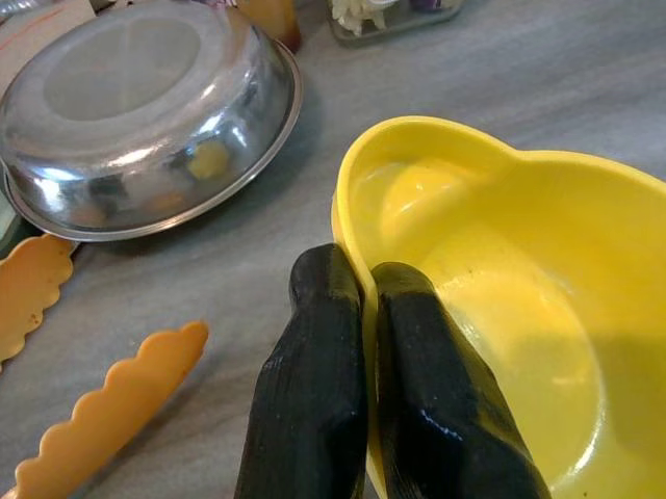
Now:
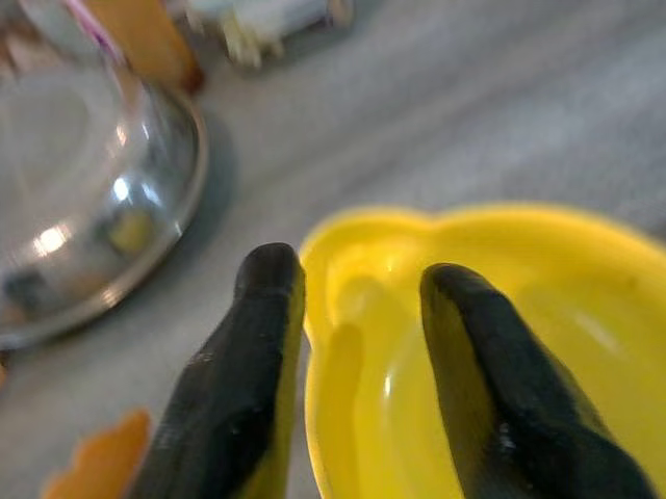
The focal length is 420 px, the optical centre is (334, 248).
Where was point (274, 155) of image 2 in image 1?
[359, 121]
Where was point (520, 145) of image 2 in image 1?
[616, 152]
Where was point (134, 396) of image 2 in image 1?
[191, 317]
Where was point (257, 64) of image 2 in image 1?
[357, 33]
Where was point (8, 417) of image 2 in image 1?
[72, 312]
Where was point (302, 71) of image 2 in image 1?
[399, 47]
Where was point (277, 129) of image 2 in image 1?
[366, 98]
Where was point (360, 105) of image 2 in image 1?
[454, 88]
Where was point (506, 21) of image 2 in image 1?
[621, 30]
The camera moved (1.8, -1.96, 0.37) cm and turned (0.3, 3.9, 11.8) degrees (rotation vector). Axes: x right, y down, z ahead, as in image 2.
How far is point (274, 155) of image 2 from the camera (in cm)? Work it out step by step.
In image 1: (359, 121)
Lens distortion: small
With the camera's turn undone = (359, 121) rotated by (-0.3, -3.9, -11.8) degrees = (304, 124)
Shift in y = 124 - 155 = -31 px
Pixels from centre = 124 - 248 = -124 px
Depth = (focal length * move down - pixels from centre * move ahead) / shift = (420 * (-1.96) - (-124) * 0.37) / (-31) = (-823.2 - (-45.88)) / (-31) = -777.32 / (-31) = 25.1 cm
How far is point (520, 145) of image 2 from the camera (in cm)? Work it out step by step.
In image 1: (616, 152)
Lens distortion: small
With the camera's turn undone = (616, 152) rotated by (-0.3, -3.9, -11.8) degrees = (552, 108)
Shift in y = 108 - 145 = -37 px
Pixels from centre = 108 - 248 = -140 px
Depth = (focal length * move down - pixels from centre * move ahead) / shift = (420 * (-1.96) - (-140) * 0.37) / (-37) = (-823.2 - (-51.8)) / (-37) = -771.4 / (-37) = 20.8 cm
